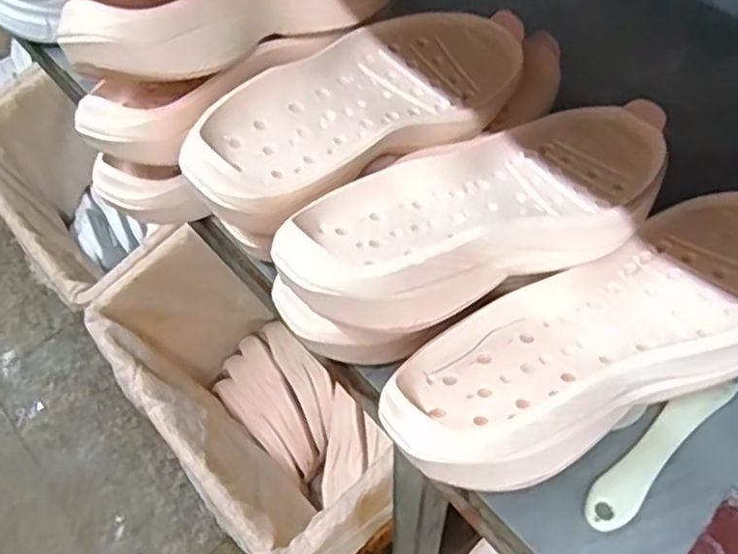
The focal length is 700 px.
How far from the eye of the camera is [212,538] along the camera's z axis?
1.294 m

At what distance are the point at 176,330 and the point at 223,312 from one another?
0.266 feet

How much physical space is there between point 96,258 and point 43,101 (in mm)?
283

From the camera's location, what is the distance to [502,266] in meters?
0.360

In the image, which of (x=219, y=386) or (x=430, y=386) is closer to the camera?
(x=430, y=386)

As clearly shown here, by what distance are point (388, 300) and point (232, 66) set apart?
188mm

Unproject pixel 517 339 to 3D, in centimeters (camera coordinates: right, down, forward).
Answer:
(7.8, 3.3, 37.3)

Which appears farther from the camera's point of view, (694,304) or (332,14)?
(332,14)

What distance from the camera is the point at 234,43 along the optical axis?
415 millimetres

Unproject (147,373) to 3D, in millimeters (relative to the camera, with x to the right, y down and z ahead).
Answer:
(-293, 128, 929)

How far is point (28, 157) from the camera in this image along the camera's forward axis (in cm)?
126.1

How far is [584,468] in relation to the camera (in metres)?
0.367

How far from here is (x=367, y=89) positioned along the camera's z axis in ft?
1.494

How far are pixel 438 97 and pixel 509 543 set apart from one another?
280 millimetres

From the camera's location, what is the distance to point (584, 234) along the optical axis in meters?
0.374

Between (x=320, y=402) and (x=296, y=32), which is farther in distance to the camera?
(x=320, y=402)

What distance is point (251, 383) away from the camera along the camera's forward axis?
4.142 ft

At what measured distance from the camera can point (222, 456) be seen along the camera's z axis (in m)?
0.916

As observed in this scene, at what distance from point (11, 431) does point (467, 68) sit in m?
1.341

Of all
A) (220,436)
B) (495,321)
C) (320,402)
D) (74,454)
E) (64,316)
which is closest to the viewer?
(495,321)

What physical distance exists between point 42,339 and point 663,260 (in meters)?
1.478

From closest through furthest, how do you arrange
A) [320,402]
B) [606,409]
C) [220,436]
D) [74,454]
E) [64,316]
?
1. [606,409]
2. [220,436]
3. [320,402]
4. [74,454]
5. [64,316]

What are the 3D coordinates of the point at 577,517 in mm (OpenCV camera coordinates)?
(104, 120, 351)
